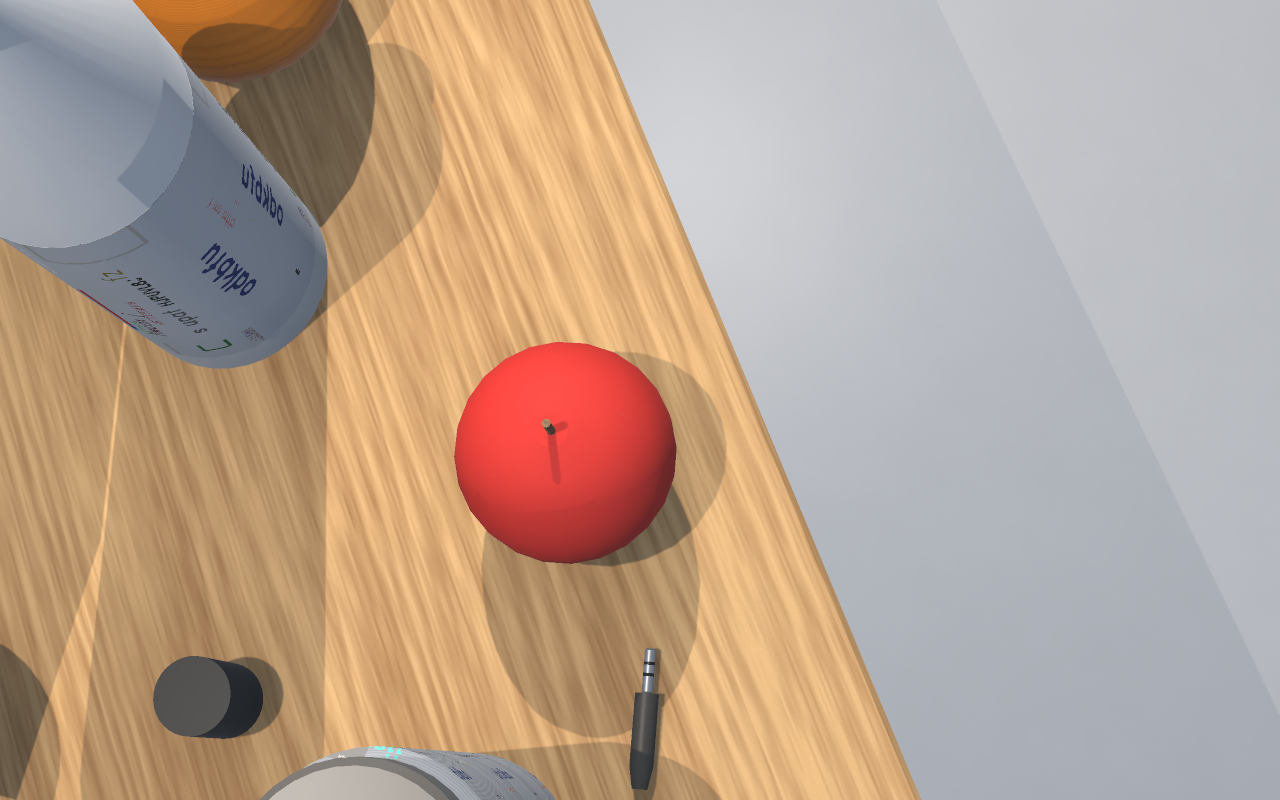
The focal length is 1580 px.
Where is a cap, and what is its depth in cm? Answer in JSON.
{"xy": [207, 698], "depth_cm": 48.0}
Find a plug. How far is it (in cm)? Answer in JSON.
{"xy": [644, 727], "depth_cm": 49.0}
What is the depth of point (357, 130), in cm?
55.3
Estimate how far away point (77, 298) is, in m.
0.548
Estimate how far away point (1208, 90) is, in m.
1.413
